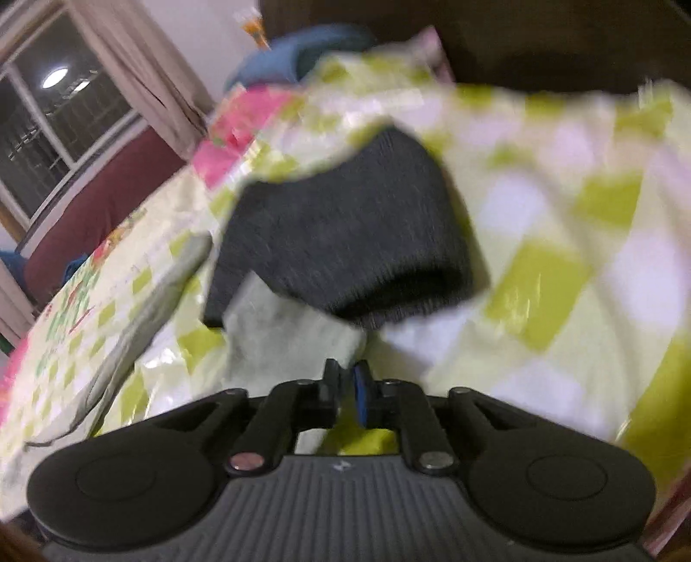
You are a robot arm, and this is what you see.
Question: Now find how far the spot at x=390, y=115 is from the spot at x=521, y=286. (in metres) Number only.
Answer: 0.353

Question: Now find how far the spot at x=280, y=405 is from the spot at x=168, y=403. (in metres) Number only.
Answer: 0.272

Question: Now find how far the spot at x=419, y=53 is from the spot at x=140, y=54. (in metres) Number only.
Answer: 2.008

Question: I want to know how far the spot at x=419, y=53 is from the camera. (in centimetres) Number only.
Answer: 51.3

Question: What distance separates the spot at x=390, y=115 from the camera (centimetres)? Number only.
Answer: 42.1

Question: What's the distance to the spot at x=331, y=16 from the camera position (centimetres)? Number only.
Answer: 67.1

